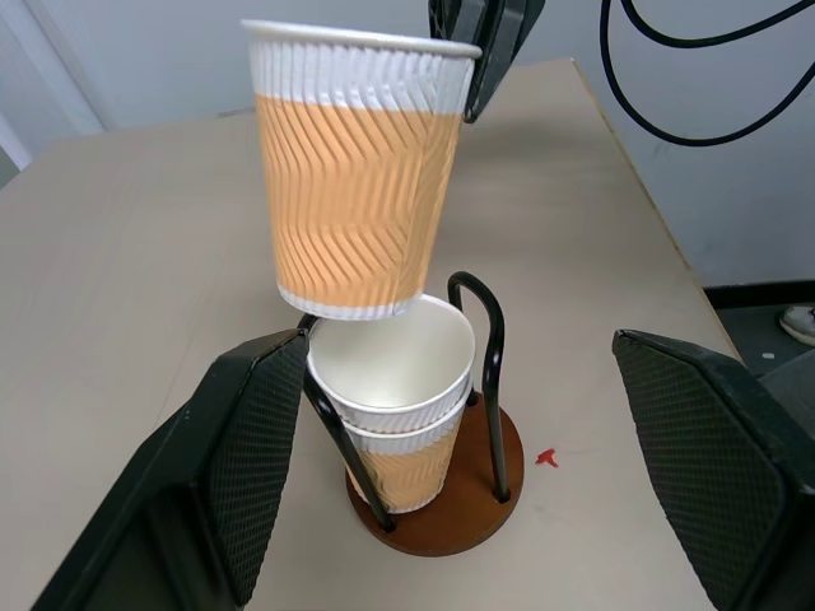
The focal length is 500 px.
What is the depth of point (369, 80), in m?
0.134
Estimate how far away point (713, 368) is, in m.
0.075
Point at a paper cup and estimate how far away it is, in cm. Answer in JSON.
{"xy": [361, 108], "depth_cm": 13.8}
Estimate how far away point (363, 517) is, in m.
0.278
